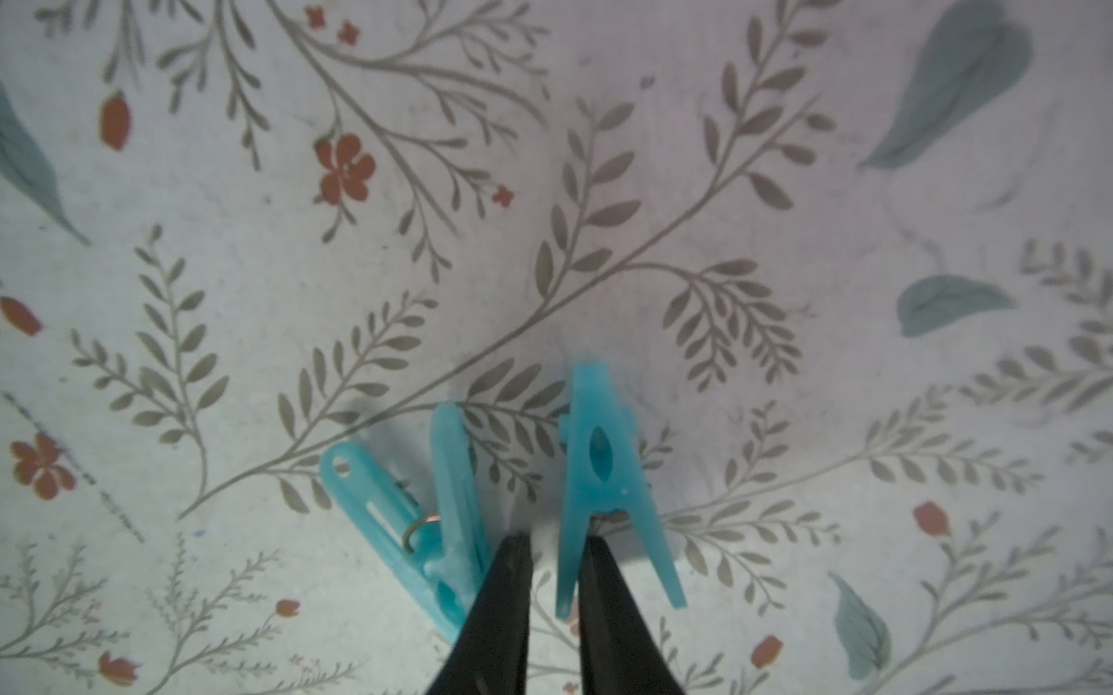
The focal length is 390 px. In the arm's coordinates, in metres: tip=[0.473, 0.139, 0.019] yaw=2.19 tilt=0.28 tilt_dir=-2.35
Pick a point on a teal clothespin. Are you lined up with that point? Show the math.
Teal clothespin: pixel (596, 474)
Going straight down, the gripper lands at: (554, 562)
Offset right in the picture ≈ 0.010 m
Offset up in the picture ≈ 0.024 m
Picture right, in the arm's axes = (cos(yaw), sin(yaw)) = (cos(2.19), sin(2.19)) = (-0.580, 0.814)
Picture up, in the arm's axes = (-sin(yaw), cos(yaw)) = (-0.814, -0.580)
Move = offset right × picture right + offset up × picture up = 0.010 × (-0.580, 0.814) + 0.024 × (-0.814, -0.580) = (-0.025, -0.006) m
New position = tip + move = (0.473, 0.139) + (-0.025, -0.006) = (0.448, 0.133) m
Distance to move = √((-0.025)² + (-0.006)²) = 0.026 m
Lined up (within 0.02 m)? 0.026 ≥ 0.02, so no
